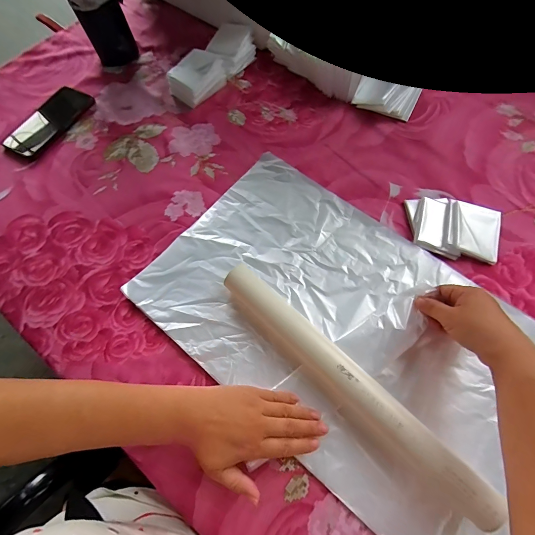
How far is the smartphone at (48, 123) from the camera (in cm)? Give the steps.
Opposite edges: (15, 154), (83, 92)
Actual size across the view ~ 16.5 cm
Size in pixels = sqrt((83 - 15)**2 + (154 - 92)**2) = 92 px
Focal length ~ 290 px
Depth = focal length * actual size / size in pixels = 290 * 16.5 / 92 = 52.0 cm
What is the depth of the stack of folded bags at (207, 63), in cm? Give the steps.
Opposite edges: (172, 95), (251, 29)
Actual size across the view ~ 19.0 cm
Size in pixels = sqrt((251 - 172)**2 + (95 - 29)**2) = 103 px
Depth = focal length * actual size / size in pixels = 290 * 19.0 / 103 = 53.5 cm
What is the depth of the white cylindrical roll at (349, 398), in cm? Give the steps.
Opposite edges: (226, 275), (502, 526)
Actual size across the view ~ 41.9 cm
Size in pixels = sqrt((502 - 226)**2 + (526 - 275)**2) = 373 px
Depth = focal length * actual size / size in pixels = 290 * 41.9 / 373 = 32.6 cm
